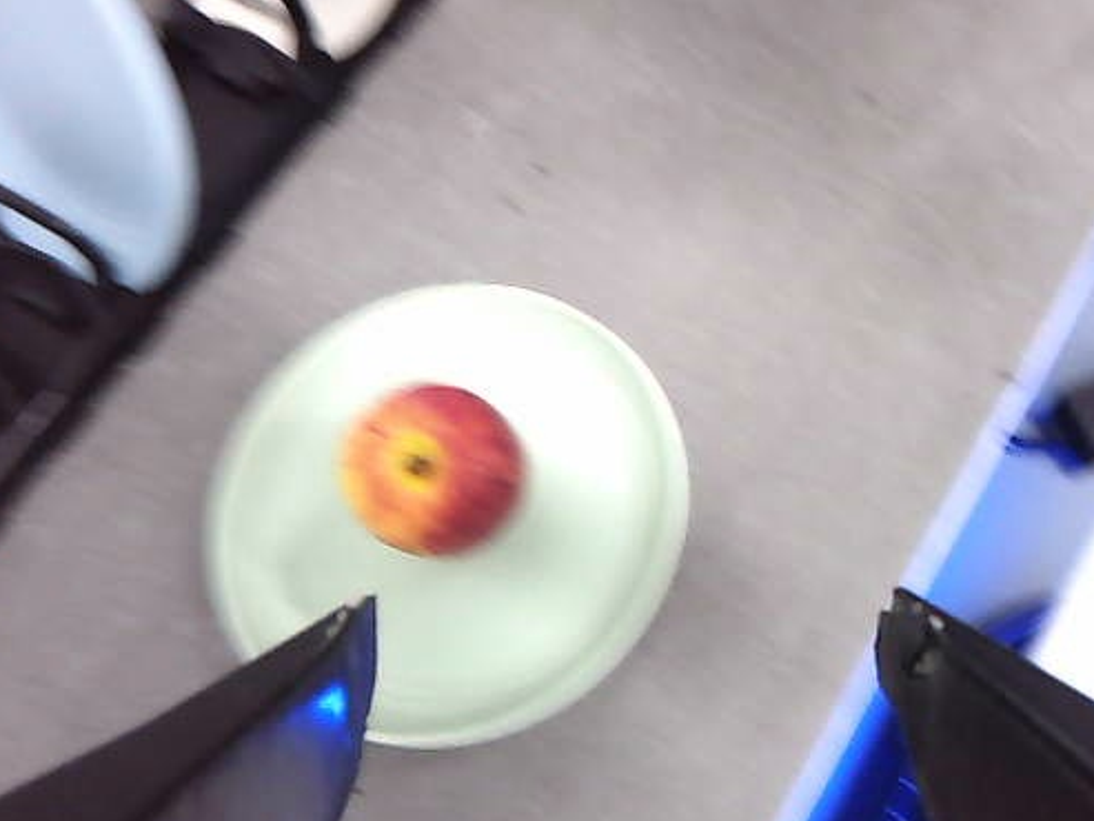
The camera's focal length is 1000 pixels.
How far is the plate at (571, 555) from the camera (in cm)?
44.6
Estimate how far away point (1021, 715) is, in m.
0.096
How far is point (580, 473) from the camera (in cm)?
44.2
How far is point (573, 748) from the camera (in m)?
0.404
